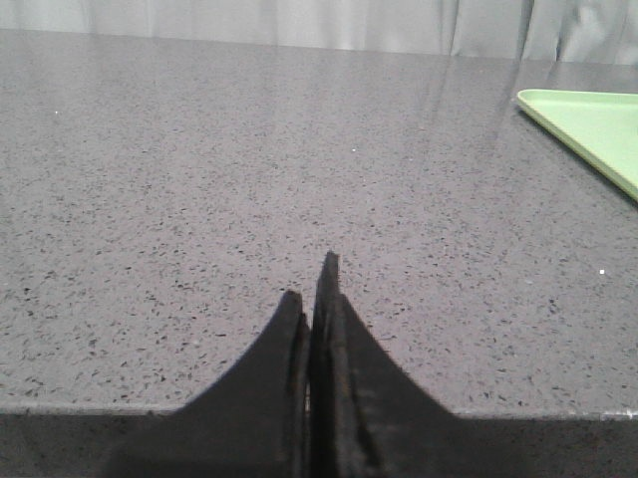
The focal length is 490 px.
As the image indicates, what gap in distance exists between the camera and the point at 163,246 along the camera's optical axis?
0.830 feet

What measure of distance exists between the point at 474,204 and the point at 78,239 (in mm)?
233

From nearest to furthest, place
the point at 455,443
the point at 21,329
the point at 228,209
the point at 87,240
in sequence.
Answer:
the point at 455,443 → the point at 21,329 → the point at 87,240 → the point at 228,209

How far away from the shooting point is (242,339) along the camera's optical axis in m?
0.199

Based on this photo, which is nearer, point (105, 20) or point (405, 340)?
point (405, 340)

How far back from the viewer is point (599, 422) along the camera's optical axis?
177mm

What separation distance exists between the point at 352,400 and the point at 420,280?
17.4 centimetres

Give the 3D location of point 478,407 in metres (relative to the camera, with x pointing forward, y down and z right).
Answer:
(0.177, 0.069, 0.057)

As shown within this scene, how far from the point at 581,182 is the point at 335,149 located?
0.180 meters

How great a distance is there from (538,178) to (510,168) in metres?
0.022

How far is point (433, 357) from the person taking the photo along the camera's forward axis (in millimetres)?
197

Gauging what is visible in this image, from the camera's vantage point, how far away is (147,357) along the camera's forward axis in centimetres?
18.8

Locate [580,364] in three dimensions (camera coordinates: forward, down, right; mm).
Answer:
(199, 60, 105)

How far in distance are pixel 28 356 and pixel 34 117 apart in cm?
28.5

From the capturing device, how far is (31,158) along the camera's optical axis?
1.095 ft

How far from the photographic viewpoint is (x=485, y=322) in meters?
0.218

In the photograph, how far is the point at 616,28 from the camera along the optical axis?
0.731 m

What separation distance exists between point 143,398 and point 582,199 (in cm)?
29.7

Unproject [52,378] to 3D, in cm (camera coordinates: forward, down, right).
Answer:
(17.6, 5.8, -9.6)

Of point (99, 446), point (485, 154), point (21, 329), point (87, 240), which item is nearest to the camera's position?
point (99, 446)

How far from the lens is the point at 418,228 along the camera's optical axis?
0.285 meters

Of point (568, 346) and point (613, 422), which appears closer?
point (613, 422)

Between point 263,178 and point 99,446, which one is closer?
point 99,446
